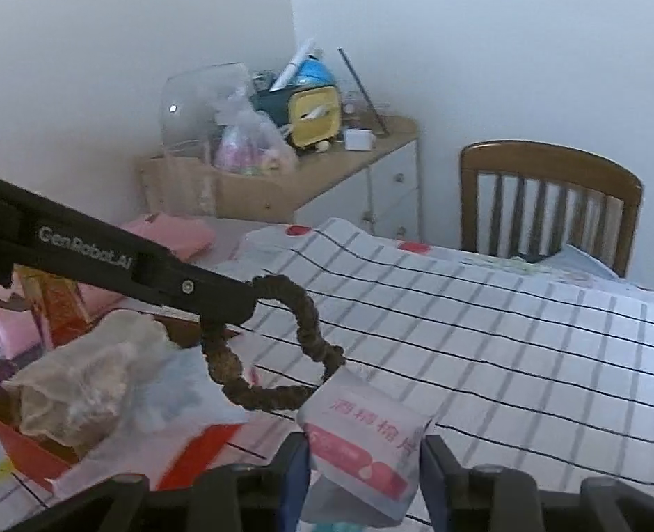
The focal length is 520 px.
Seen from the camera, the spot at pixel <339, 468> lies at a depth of 13.4 cm.
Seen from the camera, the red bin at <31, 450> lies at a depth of 33.4 cm.
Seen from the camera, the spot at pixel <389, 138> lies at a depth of 125.3 cm.
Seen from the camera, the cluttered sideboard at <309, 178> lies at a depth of 96.8 cm.
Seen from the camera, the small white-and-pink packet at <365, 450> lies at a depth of 13.7 cm.
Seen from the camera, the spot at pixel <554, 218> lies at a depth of 114.9 cm.
